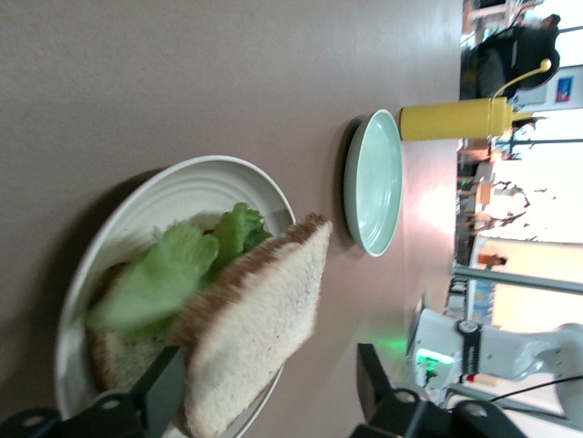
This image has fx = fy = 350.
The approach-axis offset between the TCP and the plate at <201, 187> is 0.071 m.
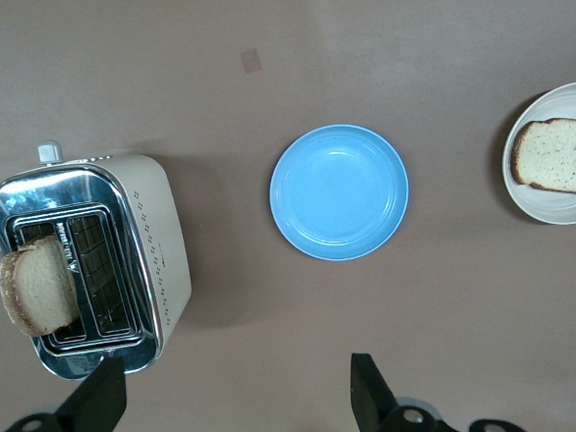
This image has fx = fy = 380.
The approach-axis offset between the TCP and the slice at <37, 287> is 0.225 m.
